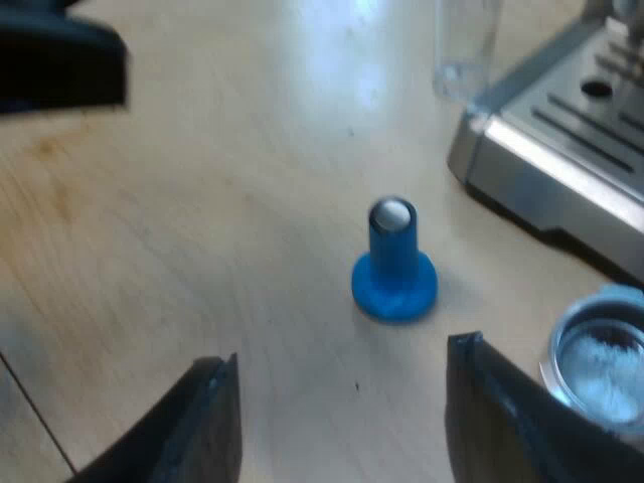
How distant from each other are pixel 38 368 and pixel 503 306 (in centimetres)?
26.9

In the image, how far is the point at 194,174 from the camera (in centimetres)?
43.3

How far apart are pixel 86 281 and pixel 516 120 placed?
0.28m

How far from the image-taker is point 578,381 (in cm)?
28.2

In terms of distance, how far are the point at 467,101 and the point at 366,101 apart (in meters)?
0.07

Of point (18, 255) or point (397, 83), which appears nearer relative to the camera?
point (18, 255)

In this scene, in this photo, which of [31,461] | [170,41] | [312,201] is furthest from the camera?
[170,41]

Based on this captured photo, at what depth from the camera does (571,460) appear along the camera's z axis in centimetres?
8.5

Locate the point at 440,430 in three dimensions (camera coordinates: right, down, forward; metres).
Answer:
(0.056, 0.091, 0.318)

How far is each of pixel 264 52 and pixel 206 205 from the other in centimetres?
16.0

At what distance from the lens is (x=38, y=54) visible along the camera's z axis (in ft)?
0.55

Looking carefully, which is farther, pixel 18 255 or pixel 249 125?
pixel 249 125

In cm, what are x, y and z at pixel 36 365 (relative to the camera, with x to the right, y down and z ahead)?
(-16.9, 6.5, 35.7)

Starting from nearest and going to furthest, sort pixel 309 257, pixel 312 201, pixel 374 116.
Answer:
pixel 309 257 → pixel 312 201 → pixel 374 116

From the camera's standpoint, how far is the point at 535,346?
0.34 m

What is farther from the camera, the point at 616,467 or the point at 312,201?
the point at 312,201

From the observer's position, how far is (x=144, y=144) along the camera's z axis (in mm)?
454

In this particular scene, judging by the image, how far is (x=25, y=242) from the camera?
0.41m

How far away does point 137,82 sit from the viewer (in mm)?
494

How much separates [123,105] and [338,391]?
0.667 ft

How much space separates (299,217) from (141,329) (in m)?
0.12

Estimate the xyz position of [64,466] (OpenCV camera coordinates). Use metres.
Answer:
(-0.138, 0.111, 0.322)

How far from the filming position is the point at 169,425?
9.1cm
